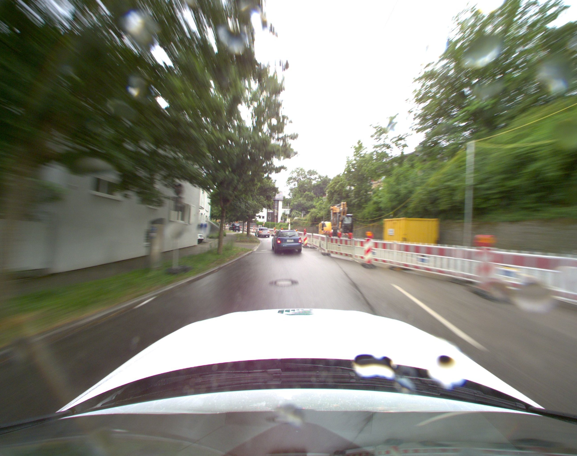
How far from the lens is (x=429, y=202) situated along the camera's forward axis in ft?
48.0

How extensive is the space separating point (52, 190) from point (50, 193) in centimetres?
11

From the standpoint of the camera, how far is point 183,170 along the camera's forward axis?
6.35 m

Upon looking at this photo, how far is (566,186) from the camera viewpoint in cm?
773

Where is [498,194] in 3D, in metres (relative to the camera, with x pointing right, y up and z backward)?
(9.47, 1.47, -9.94)

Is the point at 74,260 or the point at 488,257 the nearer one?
the point at 488,257

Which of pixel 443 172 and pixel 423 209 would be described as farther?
pixel 423 209

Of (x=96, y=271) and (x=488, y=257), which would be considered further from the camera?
(x=96, y=271)

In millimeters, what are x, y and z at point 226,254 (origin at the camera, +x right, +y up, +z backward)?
(-3349, -1369, -10922)

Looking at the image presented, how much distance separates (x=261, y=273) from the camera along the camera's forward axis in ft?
24.3

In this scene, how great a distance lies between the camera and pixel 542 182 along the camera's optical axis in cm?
824

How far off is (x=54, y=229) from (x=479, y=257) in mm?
11870

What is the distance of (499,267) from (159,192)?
1070 centimetres

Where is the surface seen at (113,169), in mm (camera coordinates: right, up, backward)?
(-4747, 1506, -5732)

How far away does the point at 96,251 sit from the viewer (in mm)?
7683

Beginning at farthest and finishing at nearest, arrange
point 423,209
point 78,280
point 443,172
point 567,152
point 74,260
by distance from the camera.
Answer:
point 423,209 > point 443,172 > point 567,152 > point 74,260 > point 78,280

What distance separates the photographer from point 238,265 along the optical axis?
29.6 ft

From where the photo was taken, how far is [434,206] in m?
14.0

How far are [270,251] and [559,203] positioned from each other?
42.7 feet

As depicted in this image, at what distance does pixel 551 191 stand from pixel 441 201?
507 centimetres

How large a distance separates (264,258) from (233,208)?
3.78m

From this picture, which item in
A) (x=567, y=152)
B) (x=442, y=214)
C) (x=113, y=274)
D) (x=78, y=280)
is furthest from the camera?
(x=442, y=214)

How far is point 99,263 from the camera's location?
25.5 ft
